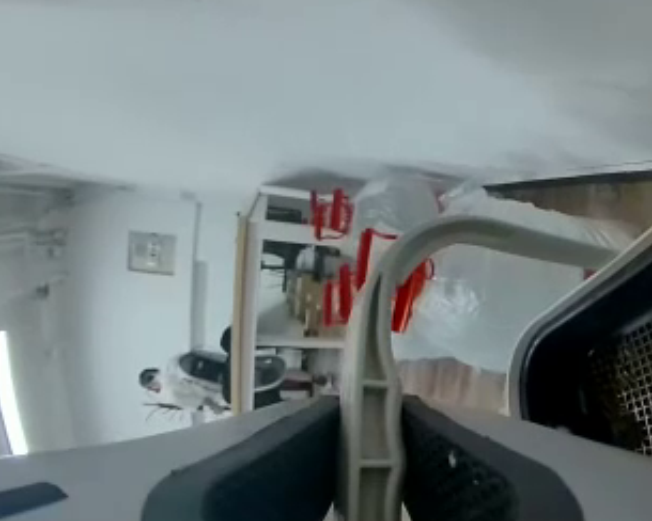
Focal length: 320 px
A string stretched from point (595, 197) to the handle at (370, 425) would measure 78.2 cm.
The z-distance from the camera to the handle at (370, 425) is 9.8 cm.
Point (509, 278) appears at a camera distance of 38.9 cm.
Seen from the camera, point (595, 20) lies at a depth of 15.5 cm.
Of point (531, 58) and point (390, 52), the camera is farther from point (390, 52).
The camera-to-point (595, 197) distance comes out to 57.4 cm.
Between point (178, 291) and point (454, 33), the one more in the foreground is point (454, 33).
